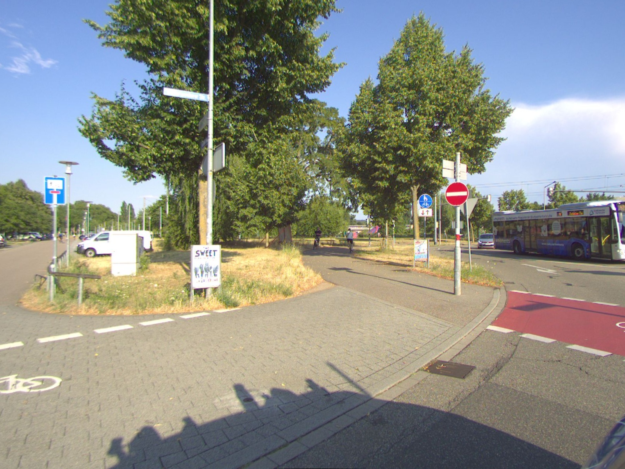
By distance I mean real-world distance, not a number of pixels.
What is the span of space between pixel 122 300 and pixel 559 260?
20.3 meters

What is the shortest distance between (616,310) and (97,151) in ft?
42.5

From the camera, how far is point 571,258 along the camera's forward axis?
20846 mm

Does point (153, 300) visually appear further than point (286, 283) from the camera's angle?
No

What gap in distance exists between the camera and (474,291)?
10113 mm

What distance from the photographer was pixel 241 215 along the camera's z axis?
28.7 meters

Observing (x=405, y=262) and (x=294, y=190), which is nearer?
(x=405, y=262)

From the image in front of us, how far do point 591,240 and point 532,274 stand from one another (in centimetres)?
839

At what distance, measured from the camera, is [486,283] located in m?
11.7

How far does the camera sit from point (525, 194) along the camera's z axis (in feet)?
214

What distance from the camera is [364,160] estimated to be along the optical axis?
1821cm

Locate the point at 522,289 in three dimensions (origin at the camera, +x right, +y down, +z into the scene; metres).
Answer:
(5.72, 1.44, 10.48)

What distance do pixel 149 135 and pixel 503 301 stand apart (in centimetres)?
995

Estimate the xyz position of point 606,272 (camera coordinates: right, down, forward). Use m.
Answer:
(10.99, 1.36, 14.34)

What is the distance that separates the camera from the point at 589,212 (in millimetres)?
19524

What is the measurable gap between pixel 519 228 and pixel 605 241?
6.94m

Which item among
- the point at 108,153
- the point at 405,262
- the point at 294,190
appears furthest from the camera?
the point at 294,190

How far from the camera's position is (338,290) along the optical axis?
9942 mm

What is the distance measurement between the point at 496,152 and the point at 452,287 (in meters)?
10.1

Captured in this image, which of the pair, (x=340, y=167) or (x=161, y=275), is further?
(x=340, y=167)

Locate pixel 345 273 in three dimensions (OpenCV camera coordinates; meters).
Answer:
(1.19, 1.35, 13.93)

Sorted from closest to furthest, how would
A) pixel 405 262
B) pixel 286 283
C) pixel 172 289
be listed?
pixel 172 289
pixel 286 283
pixel 405 262

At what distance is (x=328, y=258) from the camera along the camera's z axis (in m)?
21.3
